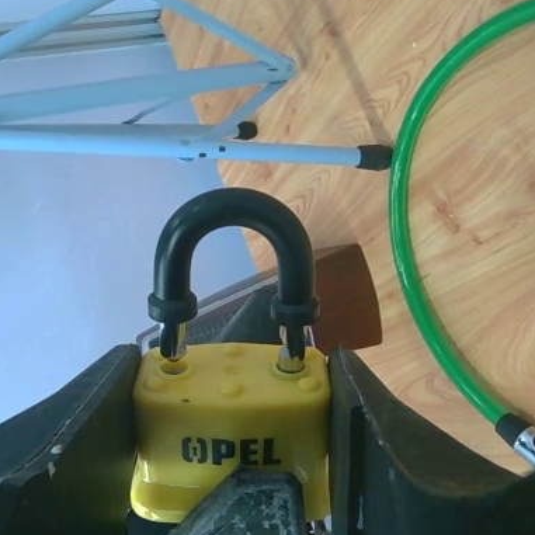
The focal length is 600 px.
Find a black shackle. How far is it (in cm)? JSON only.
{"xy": [223, 208], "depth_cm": 12.0}
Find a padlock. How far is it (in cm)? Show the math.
Pixel: (232, 398)
Edge pixels: (229, 473), (233, 188)
Apparent span = √((233 - 229)² + (473 - 188)²) = 285 px
Actual span ≈ 6.1 cm
Depth = focal length × actual span / apparent span = 600 × 6.1 / 285 = 12.8 cm
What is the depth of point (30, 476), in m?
0.075
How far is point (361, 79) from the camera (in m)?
0.469
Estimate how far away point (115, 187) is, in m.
0.754
